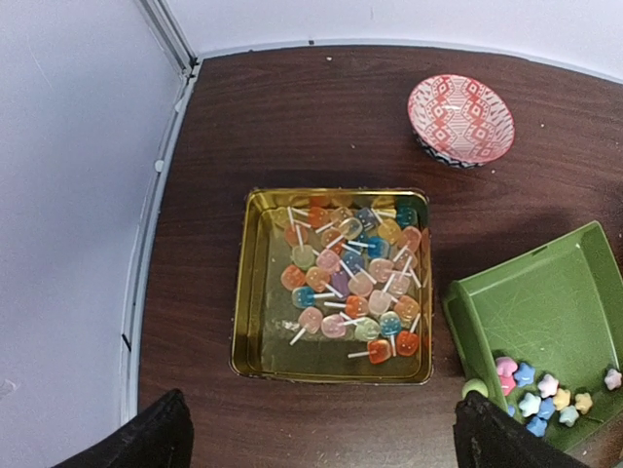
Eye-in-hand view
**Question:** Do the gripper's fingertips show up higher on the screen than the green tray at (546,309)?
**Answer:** no

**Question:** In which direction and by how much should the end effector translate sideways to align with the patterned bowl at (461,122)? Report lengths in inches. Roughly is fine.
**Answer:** right: 6 inches

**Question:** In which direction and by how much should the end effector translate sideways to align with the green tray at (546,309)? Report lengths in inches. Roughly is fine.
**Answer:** right: 9 inches

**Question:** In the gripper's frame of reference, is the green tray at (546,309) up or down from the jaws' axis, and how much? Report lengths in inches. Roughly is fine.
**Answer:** down: 4 inches

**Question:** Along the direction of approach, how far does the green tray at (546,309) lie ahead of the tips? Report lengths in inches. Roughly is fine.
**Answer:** 7 inches

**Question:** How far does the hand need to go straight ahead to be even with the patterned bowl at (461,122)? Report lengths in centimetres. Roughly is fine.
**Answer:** 31 centimetres

